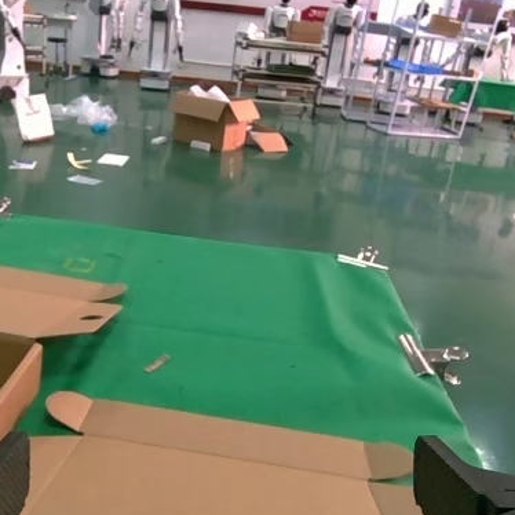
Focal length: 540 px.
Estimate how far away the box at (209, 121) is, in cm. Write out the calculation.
Actual size ≈ 59.6 cm
Edge pixels: (175, 118), (246, 126)
Size in the image = √((246 − 175)² + (126 − 118)²) = 71 px
Distance from the camera = focal length × actual size / size in the image = 540 × 59.6 / 71 = 453.3 cm
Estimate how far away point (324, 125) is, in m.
5.853
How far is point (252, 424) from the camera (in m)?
0.475
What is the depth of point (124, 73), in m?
7.156
